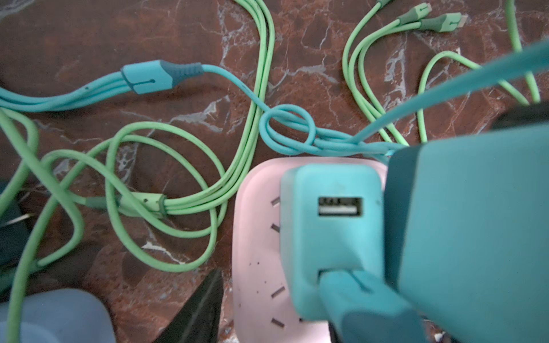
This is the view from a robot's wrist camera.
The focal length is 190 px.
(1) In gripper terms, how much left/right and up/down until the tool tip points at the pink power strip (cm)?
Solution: left: 0.2 cm, then down: 1.3 cm
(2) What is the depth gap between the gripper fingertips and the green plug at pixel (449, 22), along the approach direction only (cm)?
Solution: about 11.7 cm
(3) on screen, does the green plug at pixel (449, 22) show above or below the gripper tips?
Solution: above
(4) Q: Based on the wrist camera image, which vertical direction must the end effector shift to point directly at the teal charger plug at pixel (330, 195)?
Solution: up
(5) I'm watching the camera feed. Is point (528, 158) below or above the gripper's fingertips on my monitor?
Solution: above
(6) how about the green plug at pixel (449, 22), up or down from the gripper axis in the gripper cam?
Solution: up
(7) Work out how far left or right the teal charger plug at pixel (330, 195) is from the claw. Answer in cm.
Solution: right: 1.6 cm
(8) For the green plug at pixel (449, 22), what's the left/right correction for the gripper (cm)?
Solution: right: 13.7 cm
